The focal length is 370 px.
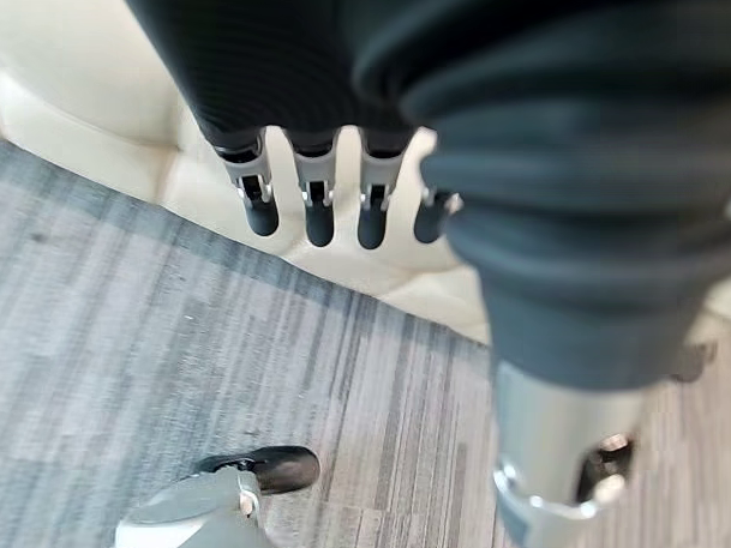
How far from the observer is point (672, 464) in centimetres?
117.0

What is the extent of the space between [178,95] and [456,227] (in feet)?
1.071

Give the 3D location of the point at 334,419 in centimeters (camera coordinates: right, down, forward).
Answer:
(-5.3, 24.6, 62.0)

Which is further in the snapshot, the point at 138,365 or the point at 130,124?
the point at 138,365

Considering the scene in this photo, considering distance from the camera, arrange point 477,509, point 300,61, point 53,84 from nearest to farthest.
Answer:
point 300,61, point 53,84, point 477,509

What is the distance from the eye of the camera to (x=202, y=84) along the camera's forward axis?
77mm

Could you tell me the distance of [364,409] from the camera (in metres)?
0.652

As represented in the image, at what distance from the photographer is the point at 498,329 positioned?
0.062 meters

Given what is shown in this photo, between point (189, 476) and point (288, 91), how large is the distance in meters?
0.567

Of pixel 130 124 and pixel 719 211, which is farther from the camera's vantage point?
pixel 130 124

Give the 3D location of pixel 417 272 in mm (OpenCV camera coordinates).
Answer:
(74, -1, 532)

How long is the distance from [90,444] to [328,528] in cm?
35.8

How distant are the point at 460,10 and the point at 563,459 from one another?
70 millimetres

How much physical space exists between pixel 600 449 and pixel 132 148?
455mm

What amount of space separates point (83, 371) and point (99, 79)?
13.79 inches

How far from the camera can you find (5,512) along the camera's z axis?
0.403 meters

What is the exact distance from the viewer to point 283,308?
2.033 ft

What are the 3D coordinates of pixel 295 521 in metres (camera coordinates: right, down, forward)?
(-0.106, 0.377, 0.551)

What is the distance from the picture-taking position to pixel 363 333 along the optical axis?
26.94 inches

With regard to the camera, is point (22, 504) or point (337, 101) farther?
point (22, 504)

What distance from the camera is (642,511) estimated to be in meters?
1.028

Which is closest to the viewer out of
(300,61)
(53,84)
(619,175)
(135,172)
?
(619,175)

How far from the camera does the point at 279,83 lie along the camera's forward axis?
0.245ft
